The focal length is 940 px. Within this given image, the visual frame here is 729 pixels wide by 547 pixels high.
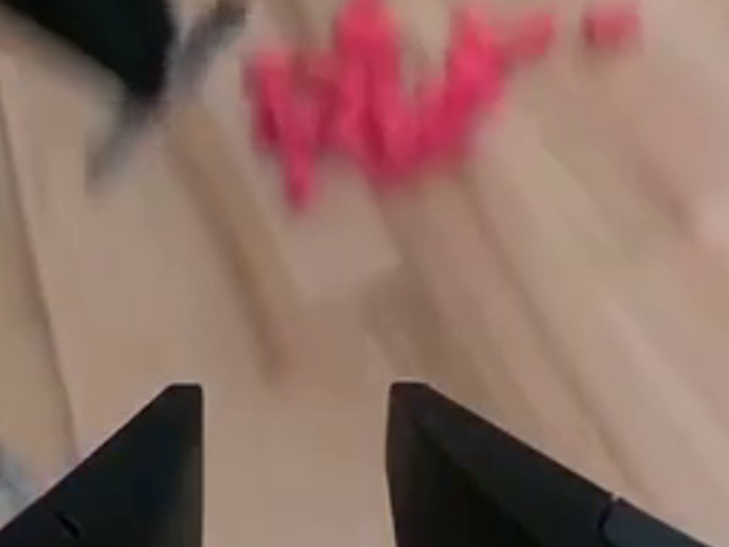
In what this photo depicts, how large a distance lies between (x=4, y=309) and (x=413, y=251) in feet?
0.538

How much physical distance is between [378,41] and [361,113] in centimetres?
4.3

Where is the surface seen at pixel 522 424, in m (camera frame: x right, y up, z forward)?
(0.049, -0.048, 0.312)

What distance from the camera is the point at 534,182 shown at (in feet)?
1.200

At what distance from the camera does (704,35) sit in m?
0.398

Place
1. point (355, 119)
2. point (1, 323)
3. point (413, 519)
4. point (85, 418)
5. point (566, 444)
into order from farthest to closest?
1. point (355, 119)
2. point (1, 323)
3. point (85, 418)
4. point (566, 444)
5. point (413, 519)

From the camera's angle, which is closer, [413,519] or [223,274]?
[413,519]

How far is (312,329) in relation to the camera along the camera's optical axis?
340mm

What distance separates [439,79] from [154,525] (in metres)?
0.346

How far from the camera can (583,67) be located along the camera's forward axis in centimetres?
39.6

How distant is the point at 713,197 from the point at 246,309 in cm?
17.2

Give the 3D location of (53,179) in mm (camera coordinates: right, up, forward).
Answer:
(-138, 41, 397)

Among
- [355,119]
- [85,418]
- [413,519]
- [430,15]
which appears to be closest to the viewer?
[413,519]

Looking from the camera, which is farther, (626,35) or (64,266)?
(626,35)

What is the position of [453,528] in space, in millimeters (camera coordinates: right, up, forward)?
(8, -23, 87)

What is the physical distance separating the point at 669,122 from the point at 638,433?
13.1 cm

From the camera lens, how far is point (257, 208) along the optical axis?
375 millimetres

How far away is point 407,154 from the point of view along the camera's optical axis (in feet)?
1.215

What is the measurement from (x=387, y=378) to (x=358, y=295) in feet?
0.119

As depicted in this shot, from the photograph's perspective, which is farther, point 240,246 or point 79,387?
point 240,246

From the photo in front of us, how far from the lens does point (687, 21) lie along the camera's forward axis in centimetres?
40.3

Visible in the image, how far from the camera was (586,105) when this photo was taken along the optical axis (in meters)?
0.385

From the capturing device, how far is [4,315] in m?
0.359
